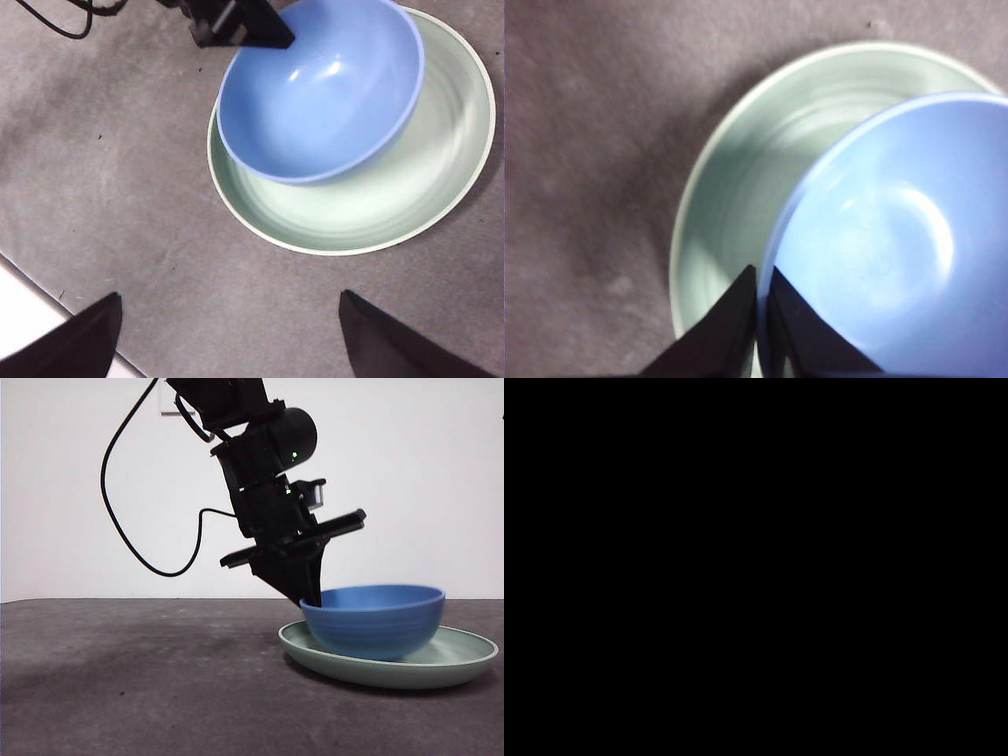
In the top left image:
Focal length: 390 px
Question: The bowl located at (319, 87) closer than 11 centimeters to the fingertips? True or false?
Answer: false

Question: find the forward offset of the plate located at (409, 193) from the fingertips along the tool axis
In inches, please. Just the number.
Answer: 6.2

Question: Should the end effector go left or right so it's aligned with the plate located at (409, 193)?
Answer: right

